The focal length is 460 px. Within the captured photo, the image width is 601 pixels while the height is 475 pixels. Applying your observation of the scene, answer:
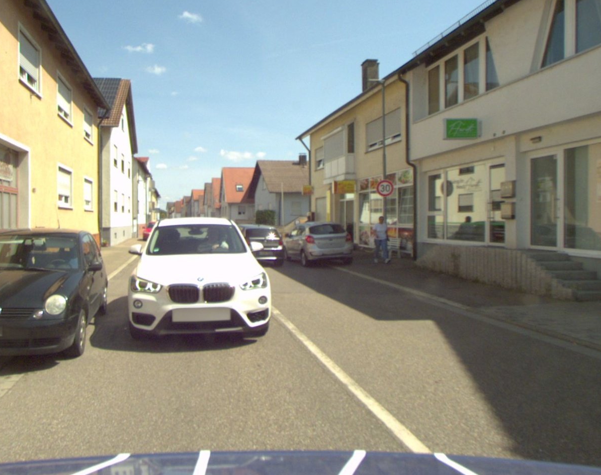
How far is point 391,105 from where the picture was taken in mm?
18629

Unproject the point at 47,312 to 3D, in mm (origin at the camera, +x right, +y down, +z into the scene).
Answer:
(-2669, 797, 4389)

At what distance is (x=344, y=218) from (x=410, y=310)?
15765 mm

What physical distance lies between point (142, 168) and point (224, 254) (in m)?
40.7

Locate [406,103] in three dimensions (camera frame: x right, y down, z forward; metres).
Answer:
(3.56, -4.84, 17.55)

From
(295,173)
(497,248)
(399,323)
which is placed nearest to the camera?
(399,323)

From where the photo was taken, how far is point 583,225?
11225mm

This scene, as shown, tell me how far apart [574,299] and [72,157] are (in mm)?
14611

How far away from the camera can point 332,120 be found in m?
23.3

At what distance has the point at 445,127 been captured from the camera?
12.6 metres

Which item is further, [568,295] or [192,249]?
[568,295]

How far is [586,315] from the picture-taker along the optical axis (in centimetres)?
920

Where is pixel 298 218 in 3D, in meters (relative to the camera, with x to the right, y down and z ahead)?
(-0.49, -1.52, 36.33)

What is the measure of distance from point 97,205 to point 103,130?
20.2ft

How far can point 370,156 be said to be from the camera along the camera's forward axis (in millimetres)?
20508

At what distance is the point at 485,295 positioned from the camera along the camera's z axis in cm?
1106

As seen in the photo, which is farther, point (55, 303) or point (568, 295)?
point (568, 295)

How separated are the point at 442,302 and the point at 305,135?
1894cm

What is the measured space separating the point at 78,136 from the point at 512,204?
14074 millimetres

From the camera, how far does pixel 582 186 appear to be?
1122 cm

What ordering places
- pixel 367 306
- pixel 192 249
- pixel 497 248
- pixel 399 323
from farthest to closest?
pixel 497 248
pixel 367 306
pixel 192 249
pixel 399 323

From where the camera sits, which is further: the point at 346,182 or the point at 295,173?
the point at 295,173

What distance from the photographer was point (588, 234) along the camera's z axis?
11084 mm
